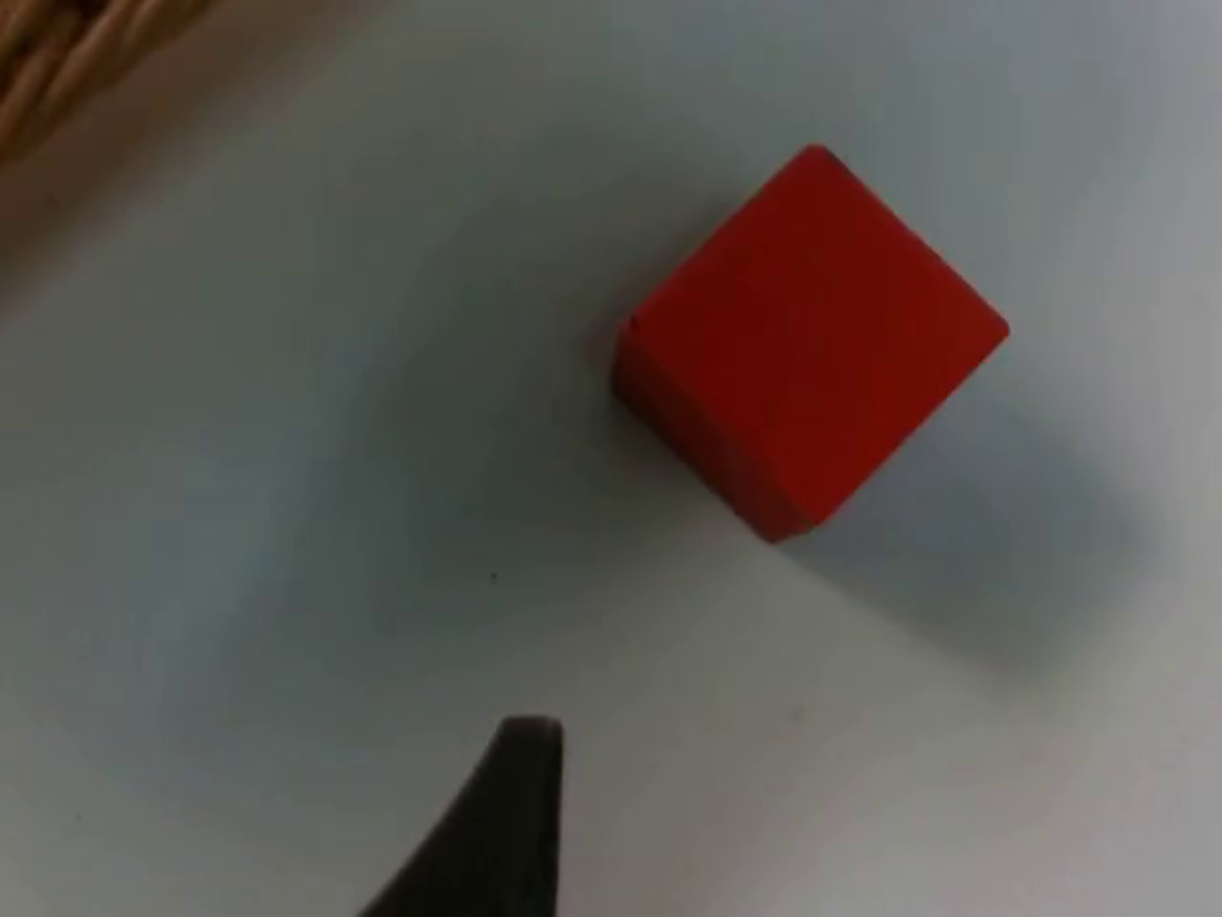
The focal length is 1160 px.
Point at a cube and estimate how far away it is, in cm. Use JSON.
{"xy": [814, 344], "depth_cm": 19.5}
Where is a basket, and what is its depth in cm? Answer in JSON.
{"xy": [77, 50], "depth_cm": 22.8}
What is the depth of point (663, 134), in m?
0.254
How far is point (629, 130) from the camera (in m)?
0.254
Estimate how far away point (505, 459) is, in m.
0.241
